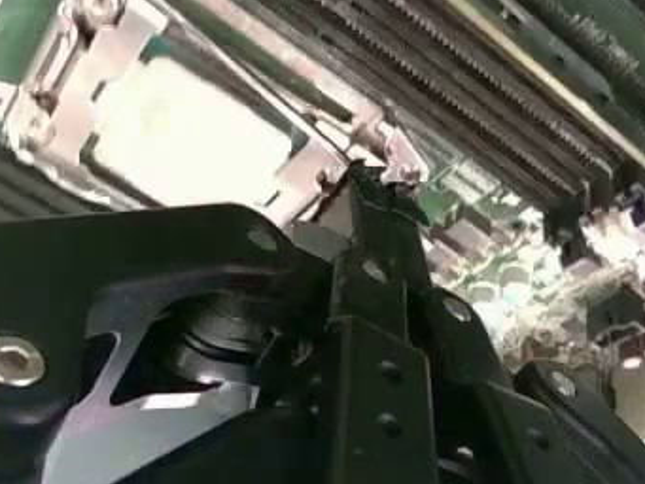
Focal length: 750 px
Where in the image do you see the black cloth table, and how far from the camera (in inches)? No black cloth table in view, so I can't say.
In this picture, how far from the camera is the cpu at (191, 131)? 7.1 in
